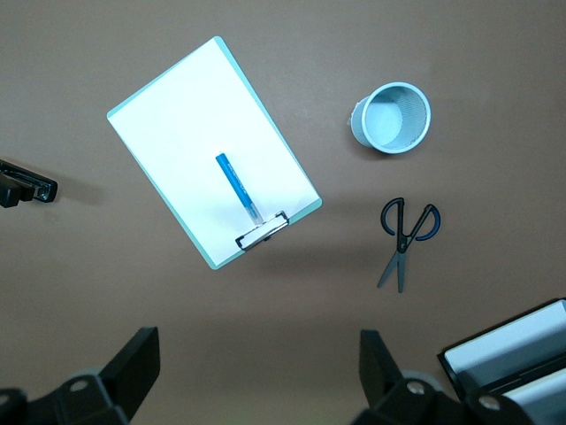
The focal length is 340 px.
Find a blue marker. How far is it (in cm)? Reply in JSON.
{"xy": [223, 161], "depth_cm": 54.3}
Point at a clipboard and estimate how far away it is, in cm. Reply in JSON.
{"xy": [201, 111], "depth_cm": 54.1}
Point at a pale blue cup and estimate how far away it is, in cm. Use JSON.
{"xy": [390, 119], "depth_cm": 53.1}
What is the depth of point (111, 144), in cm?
55.6
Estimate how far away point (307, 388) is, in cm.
63.1
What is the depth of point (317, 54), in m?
0.523
